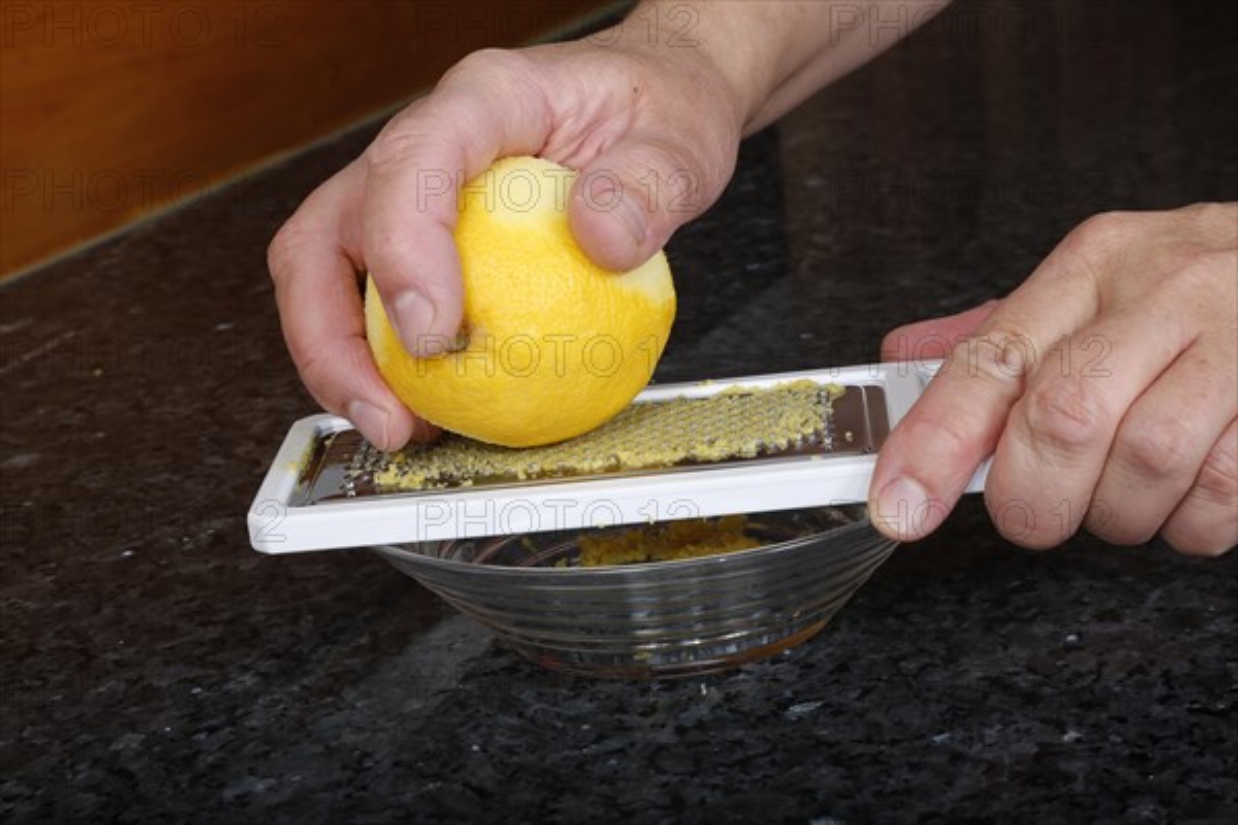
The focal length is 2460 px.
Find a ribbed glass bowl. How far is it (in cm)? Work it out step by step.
Position in the image: (657, 595)
Endpoints: (380, 553), (867, 578)
Apparent span = √((867 - 380)² + (578 - 553)²) = 488 px
Actual span ≈ 11.8 cm
Distance from the camera = focal length · actual span / apparent span = 2460 · 11.8 / 488 = 59.5 cm
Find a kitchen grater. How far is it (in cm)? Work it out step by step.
Position in the image: (601, 487)
Endpoints: (248, 518), (985, 469)
Apparent span = √((985 - 248)² + (518 - 469)²) = 739 px
Actual span ≈ 17.6 cm
Distance from the camera = focal length · actual span / apparent span = 2460 · 17.6 / 739 = 58.6 cm
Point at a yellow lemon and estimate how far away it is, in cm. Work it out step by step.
Position in the image: (531, 318)
Endpoints: (477, 438), (572, 174)
Apparent span = √((572 - 477)² + (438 - 174)²) = 281 px
Actual span ≈ 6.9 cm
Distance from the camera = focal length · actual span / apparent span = 2460 · 6.9 / 281 = 60.4 cm
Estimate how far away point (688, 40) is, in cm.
77.0
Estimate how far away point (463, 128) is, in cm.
62.9
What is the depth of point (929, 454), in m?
0.590
